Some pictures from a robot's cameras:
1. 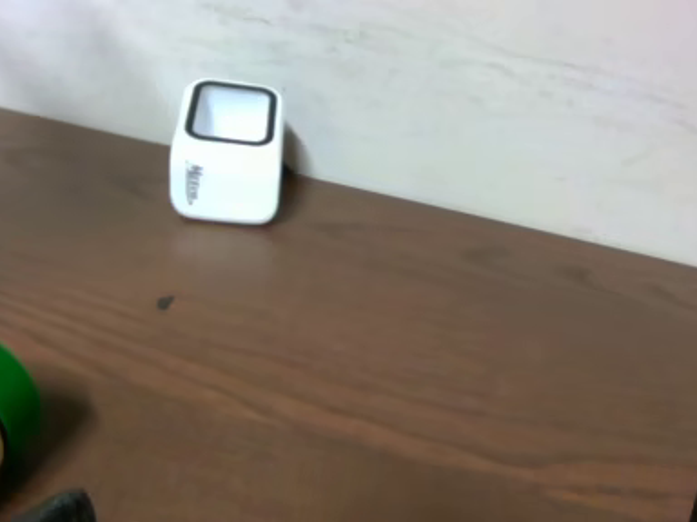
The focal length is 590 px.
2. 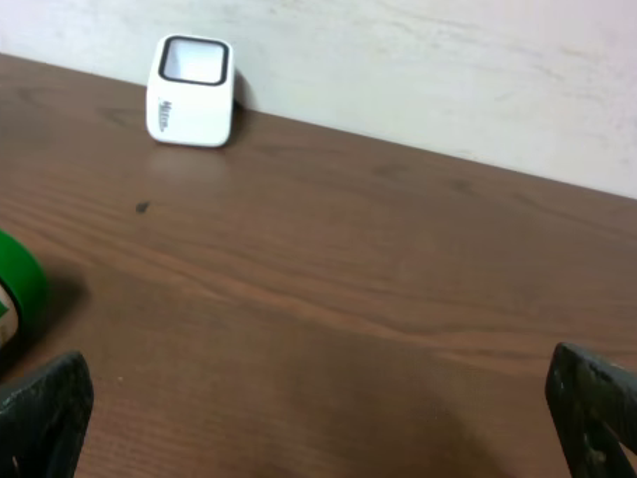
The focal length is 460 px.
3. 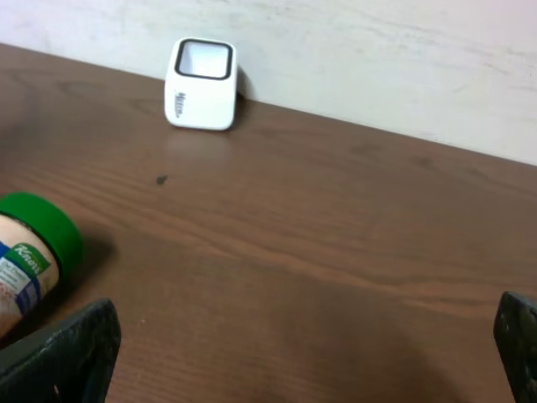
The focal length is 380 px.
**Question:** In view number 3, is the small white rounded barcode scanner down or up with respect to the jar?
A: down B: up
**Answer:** B

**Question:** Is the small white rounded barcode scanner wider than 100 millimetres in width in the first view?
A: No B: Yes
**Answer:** A

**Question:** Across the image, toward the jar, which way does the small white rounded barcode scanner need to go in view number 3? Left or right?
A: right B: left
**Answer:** B

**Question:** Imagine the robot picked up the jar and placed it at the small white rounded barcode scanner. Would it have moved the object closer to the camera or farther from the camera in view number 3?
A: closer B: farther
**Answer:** B

